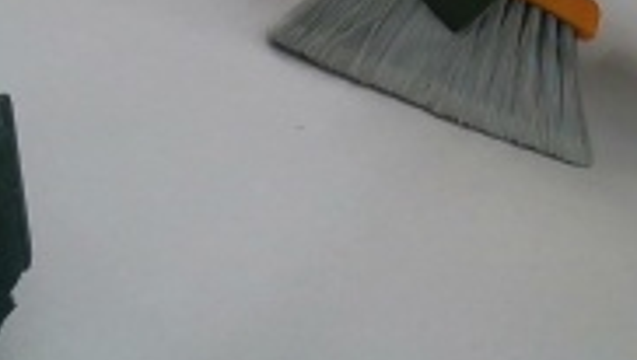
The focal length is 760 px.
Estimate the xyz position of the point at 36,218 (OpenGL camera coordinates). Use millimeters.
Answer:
(-81, -11, -221)

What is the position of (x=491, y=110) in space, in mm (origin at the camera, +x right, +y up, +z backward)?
(72, 30, -316)

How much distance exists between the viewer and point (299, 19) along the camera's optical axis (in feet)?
1.068

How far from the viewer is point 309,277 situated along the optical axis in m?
0.231

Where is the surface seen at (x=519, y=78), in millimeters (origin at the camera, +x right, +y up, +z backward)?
(86, 44, -324)

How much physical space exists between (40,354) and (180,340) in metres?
0.035

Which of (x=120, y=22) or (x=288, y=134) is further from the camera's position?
(x=120, y=22)

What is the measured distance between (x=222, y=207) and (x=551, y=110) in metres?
0.157

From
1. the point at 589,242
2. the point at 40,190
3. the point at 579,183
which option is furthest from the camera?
the point at 579,183

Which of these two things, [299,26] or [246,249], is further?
[299,26]

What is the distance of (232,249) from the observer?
232 mm

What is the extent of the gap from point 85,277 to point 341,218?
84mm

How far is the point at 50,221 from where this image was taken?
22.1 centimetres

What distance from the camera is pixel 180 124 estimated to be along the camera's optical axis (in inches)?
10.58

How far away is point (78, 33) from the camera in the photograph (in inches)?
11.53

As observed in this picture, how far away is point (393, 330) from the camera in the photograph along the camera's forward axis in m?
0.225

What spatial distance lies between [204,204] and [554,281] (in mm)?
119

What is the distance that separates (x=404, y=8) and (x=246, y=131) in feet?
0.315

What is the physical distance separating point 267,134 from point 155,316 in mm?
91

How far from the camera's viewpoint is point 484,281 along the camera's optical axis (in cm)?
25.0

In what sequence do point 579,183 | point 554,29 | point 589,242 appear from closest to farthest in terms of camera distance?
1. point 589,242
2. point 579,183
3. point 554,29

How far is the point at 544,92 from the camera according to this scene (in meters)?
0.326

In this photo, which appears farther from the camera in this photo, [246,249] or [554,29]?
[554,29]
